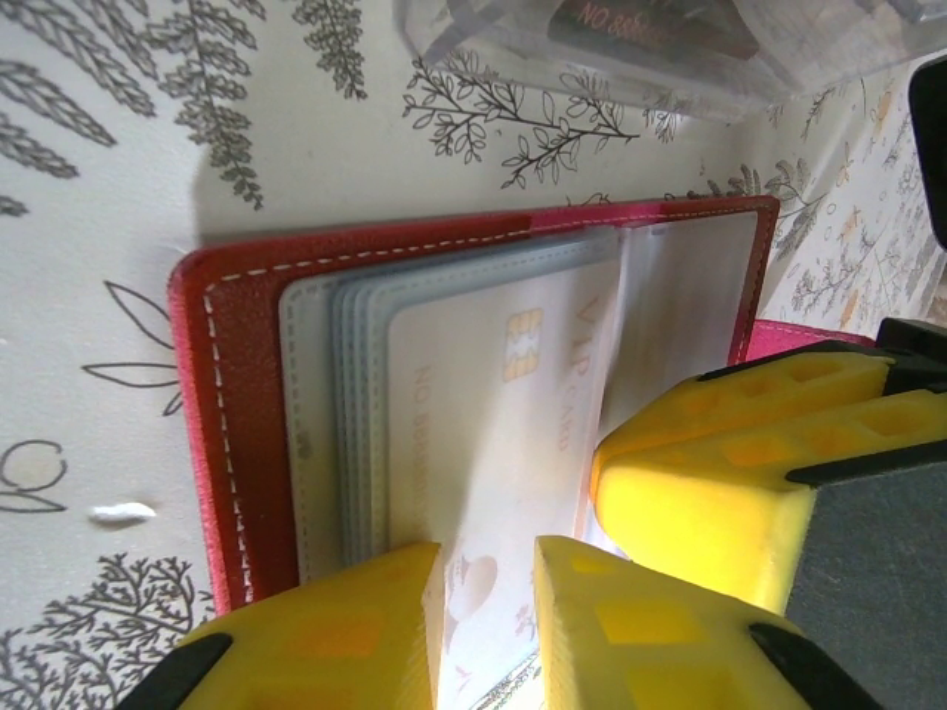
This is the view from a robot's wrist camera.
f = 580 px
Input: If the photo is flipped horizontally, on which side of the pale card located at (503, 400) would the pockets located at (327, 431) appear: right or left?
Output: right
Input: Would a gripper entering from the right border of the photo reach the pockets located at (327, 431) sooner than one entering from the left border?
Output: no
